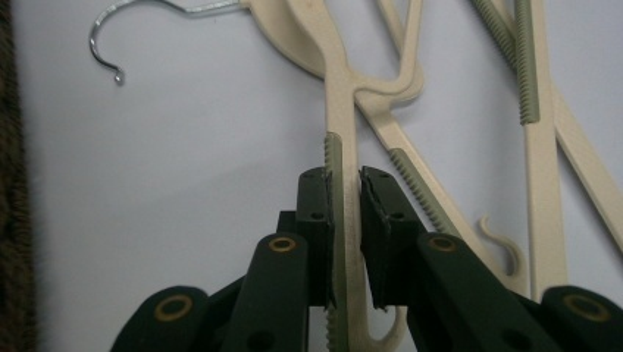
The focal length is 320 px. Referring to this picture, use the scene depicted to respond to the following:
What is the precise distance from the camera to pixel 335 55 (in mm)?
126

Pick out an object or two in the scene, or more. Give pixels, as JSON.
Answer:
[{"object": "cream hanger", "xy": [340, 94]}]

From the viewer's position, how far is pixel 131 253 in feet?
0.405

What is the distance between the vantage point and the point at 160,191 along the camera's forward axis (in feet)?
0.434

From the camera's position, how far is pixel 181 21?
0.165 metres

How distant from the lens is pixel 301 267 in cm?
6.4

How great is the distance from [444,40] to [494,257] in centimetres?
10.9

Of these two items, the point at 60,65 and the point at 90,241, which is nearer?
the point at 90,241

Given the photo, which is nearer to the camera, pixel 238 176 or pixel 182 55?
pixel 238 176

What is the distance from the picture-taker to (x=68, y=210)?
0.129 m

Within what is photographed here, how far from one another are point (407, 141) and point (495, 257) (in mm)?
58

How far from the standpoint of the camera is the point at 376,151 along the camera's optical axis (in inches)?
5.50

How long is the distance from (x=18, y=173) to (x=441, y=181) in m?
0.171

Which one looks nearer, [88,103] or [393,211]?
[393,211]

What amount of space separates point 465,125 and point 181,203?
0.129 meters

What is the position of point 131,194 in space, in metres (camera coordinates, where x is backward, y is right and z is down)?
(-0.132, -0.075, 0.008)

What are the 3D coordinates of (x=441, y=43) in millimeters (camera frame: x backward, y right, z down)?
(-162, 66, -68)

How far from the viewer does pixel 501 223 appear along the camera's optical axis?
0.426 ft
